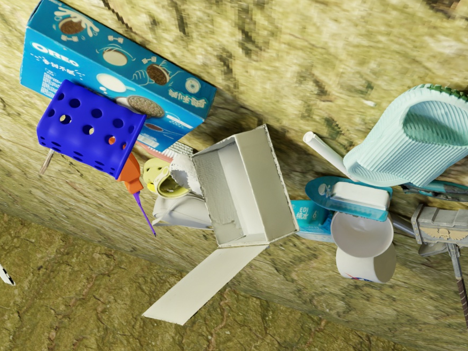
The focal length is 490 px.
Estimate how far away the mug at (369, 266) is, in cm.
103.6
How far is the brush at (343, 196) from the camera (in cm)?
77.4
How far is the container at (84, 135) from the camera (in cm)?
65.3
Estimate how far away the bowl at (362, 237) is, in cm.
84.1
